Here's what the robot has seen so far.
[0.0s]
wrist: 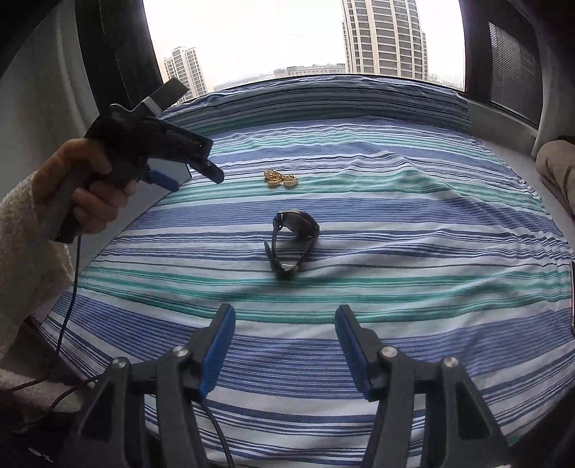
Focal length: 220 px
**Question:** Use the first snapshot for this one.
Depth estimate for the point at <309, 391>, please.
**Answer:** About 14.7 centimetres.

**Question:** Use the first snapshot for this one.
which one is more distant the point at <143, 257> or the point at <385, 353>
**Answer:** The point at <143, 257>.

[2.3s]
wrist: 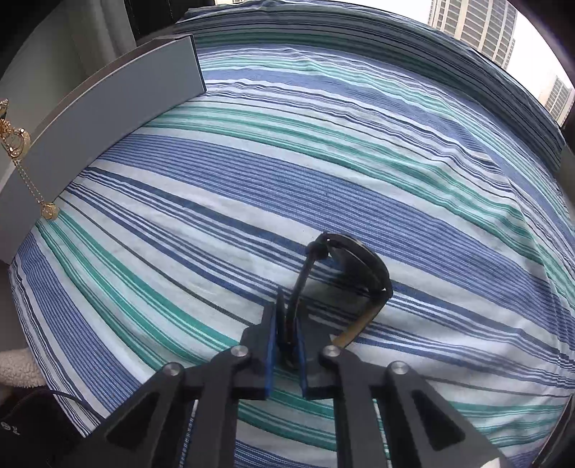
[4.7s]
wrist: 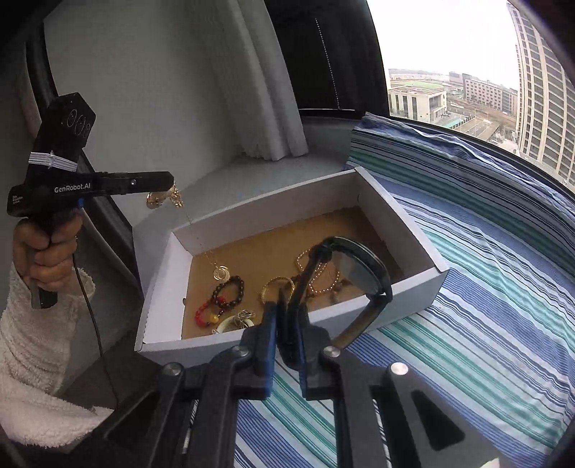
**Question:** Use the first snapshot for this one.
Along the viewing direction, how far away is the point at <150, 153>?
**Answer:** About 17.6 centimetres.

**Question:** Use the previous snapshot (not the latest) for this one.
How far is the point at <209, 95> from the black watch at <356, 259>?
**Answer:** About 29.3 centimetres.

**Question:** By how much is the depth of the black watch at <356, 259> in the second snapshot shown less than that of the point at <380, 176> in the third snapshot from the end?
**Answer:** 21.4 centimetres.

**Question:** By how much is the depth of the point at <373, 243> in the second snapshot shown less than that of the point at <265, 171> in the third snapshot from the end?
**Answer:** 24.6 centimetres.

